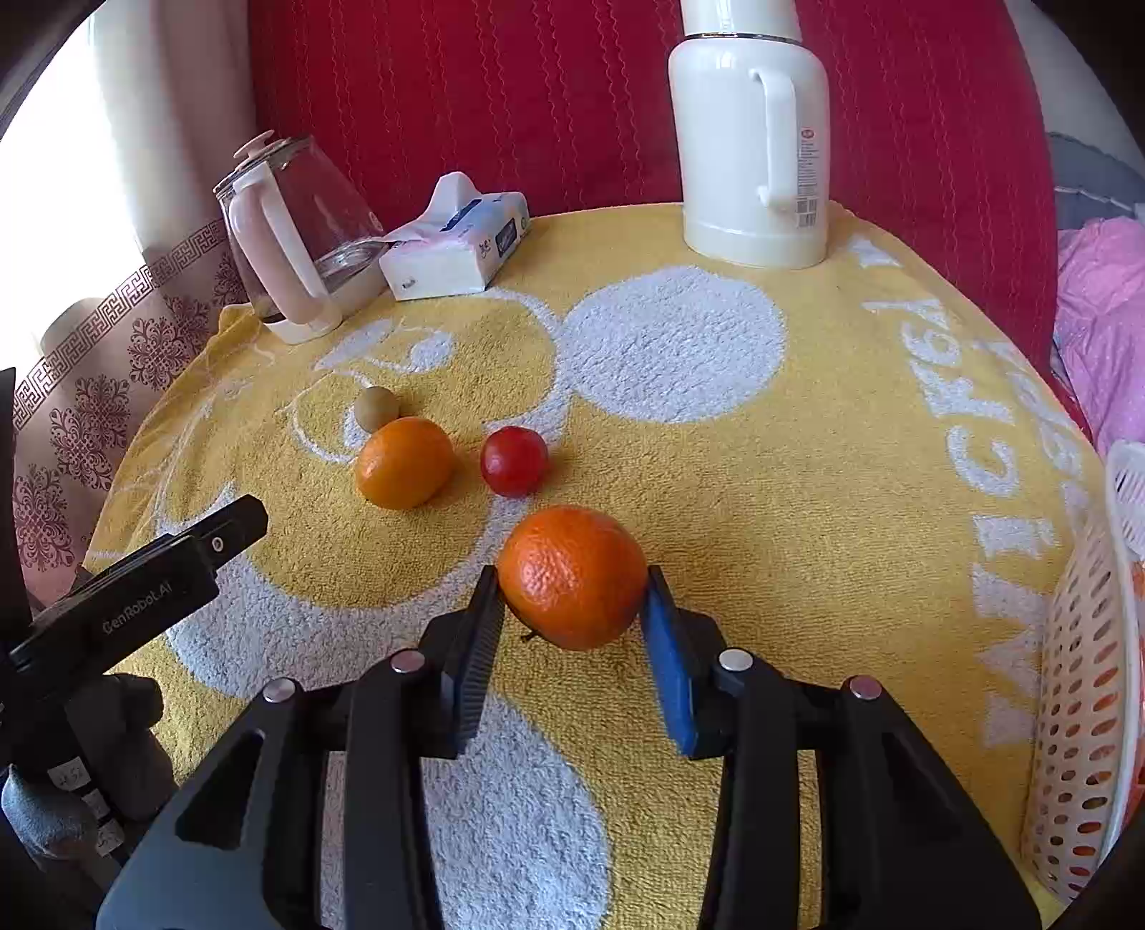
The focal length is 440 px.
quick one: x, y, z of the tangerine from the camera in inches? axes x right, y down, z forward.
0.1, 1.0, 3.9
